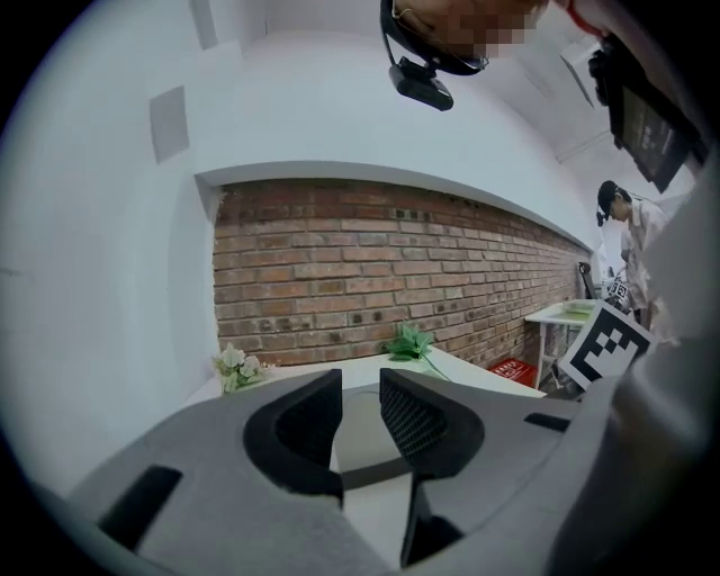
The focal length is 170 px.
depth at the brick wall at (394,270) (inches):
25.9
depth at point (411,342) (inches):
21.7
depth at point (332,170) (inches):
20.2
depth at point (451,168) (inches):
22.9
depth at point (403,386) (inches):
3.0
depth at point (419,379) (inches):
3.2
